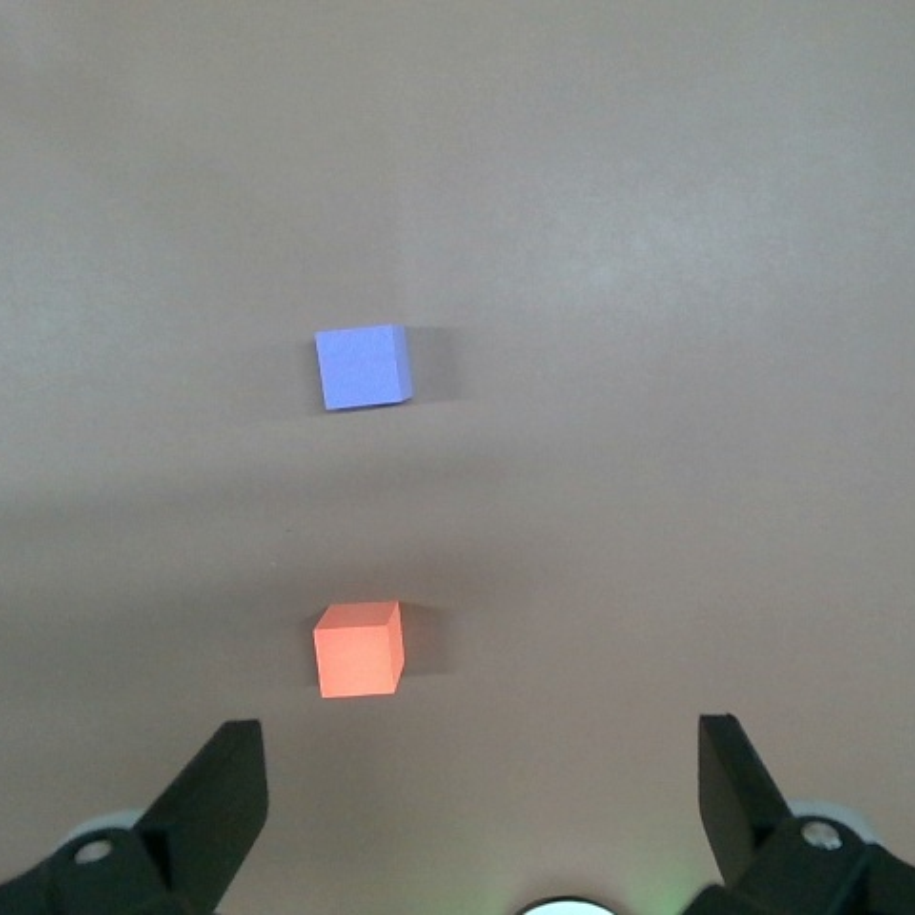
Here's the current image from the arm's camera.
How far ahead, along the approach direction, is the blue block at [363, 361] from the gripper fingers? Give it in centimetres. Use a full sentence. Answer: Only counting the approach direction, the blue block at [363, 361] is forward of the fingertip plane by 41.9 cm.
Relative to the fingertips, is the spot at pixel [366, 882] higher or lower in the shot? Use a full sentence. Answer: The spot at pixel [366, 882] is lower in the shot.
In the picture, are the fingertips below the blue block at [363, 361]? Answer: Yes.
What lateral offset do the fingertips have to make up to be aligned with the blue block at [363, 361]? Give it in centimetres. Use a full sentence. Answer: To be in line with the blue block at [363, 361], the fingertips should slide 11.4 cm to the left.
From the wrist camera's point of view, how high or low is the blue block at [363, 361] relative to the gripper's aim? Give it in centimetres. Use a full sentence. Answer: Aligning the fingers with the blue block at [363, 361], as seen in the wrist camera, takes a vertical move of 8.9 cm up.
